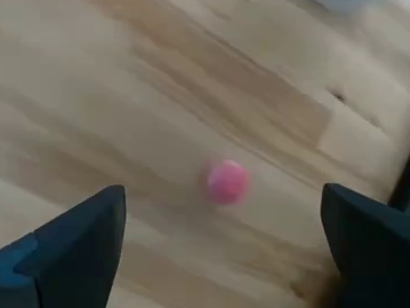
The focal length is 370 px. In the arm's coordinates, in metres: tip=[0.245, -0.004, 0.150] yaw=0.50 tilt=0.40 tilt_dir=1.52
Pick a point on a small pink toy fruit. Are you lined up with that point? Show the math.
Small pink toy fruit: at (227, 181)
Where the gripper would land: (159, 158)
Gap right in the image ≈ 0.053 m
Gap up in the image ≈ -0.019 m
Image right, in the arm's axes = (cos(yaw), sin(yaw)) = (cos(0.50), sin(0.50)) = (0.878, 0.479)
Image up, in the arm's axes = (-sin(yaw), cos(yaw)) = (-0.479, 0.878)
Move = gap right × image right + gap up × image up = 0.053 × (0.878, 0.479) + (-0.019) × (-0.479, 0.878) = (0.056, 0.009) m
Goal = tip + move = (0.245, -0.004) + (0.056, 0.009) = (0.301, 0.005) m
Distance to move = √(0.056² + 0.009²) = 0.057 m
Lined up (within 0.02 m)? 0.057 ≥ 0.02, so no
